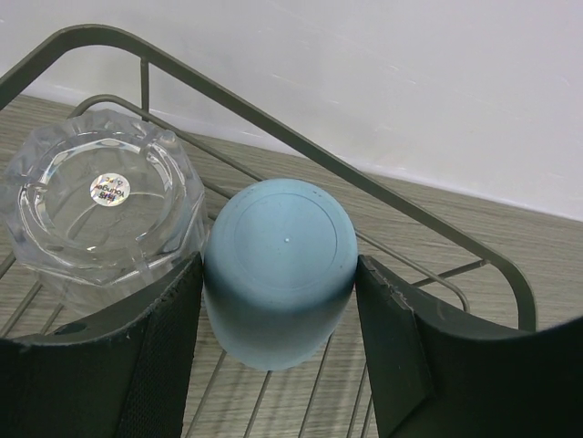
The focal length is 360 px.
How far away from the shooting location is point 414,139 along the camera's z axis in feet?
0.947

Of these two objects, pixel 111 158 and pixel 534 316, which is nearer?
pixel 111 158

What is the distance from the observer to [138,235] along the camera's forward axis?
5.02 inches

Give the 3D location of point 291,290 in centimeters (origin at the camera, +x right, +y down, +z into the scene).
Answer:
(0.0, 2.4, 12.4)

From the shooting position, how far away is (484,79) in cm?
22.8

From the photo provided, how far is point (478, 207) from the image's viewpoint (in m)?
0.353

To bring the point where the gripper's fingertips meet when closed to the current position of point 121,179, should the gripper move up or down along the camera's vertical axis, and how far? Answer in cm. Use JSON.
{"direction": "up", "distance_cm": 3.4}

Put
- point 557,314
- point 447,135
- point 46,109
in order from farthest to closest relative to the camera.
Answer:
1. point 557,314
2. point 447,135
3. point 46,109

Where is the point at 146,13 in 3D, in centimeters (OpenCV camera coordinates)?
(-8.0, -11.4, 19.4)

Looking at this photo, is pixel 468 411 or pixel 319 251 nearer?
pixel 468 411

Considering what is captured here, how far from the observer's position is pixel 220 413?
0.699 feet

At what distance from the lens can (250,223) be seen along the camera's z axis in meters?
0.132

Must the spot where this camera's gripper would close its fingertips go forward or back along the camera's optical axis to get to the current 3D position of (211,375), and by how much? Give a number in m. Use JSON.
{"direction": "forward", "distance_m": 0.067}

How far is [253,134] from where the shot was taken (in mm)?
283

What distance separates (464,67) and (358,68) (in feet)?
0.213

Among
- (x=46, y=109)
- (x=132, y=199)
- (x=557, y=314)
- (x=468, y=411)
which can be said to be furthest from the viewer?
(x=557, y=314)

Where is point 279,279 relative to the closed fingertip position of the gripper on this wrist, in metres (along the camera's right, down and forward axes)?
(-0.001, 0.002, -0.024)

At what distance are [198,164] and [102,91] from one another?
0.082 metres

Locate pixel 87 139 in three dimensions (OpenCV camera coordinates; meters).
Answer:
(-0.075, -0.030, 0.130)

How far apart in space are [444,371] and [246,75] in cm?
21.4

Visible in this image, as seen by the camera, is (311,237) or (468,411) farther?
(311,237)

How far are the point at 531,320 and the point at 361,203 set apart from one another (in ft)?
0.510

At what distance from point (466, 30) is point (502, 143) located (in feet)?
0.417

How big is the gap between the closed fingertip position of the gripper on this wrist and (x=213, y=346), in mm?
106

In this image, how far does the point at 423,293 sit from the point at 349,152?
223 mm

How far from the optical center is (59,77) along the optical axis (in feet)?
0.780

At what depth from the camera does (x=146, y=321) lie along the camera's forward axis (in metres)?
0.083
